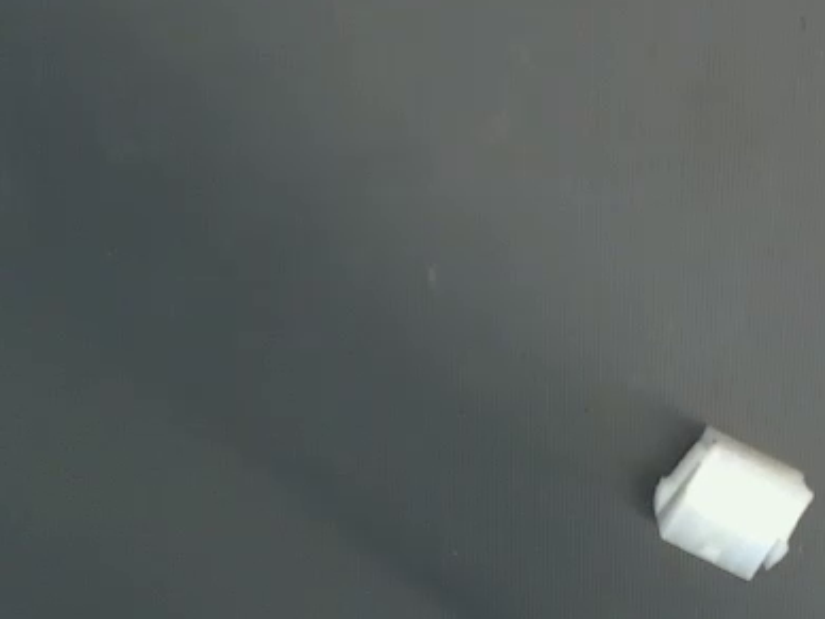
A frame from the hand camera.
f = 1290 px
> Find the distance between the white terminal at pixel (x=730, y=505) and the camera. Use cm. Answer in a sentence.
The white terminal at pixel (x=730, y=505) lies at roughly 27.1 cm from the camera.
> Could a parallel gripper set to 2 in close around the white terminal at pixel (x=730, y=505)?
Yes.
